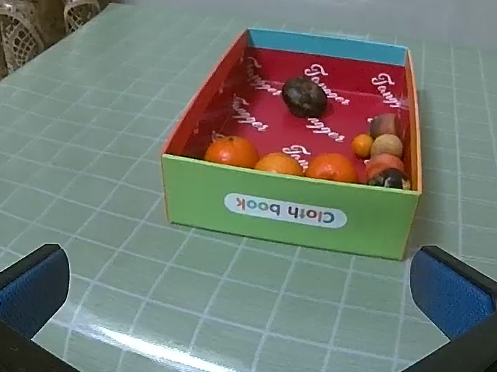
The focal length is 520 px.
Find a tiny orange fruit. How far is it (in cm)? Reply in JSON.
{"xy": [235, 150], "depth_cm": 37.6}
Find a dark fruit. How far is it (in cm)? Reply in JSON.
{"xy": [302, 93], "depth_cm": 47.6}
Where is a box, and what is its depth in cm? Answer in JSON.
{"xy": [364, 78], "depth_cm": 51.8}
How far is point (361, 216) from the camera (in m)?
0.31
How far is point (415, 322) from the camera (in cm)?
28.1
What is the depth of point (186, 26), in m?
0.69
